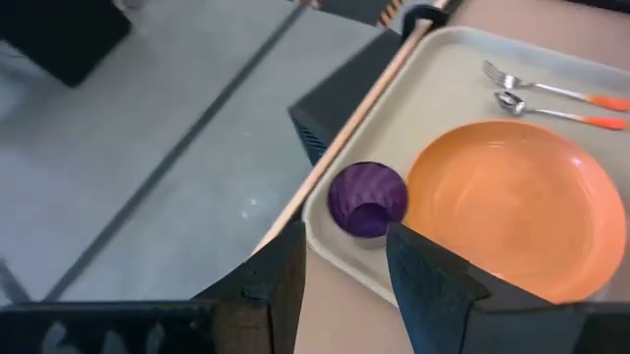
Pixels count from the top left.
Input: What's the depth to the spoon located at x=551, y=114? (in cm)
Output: Approximately 51 cm
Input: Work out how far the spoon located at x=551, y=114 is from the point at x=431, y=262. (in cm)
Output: Approximately 57 cm
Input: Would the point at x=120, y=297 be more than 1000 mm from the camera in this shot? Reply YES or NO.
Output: YES
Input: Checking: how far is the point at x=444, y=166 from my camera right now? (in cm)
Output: Approximately 48 cm
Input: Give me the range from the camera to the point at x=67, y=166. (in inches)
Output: Approximately 77 in
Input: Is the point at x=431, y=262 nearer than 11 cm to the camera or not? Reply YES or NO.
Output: YES
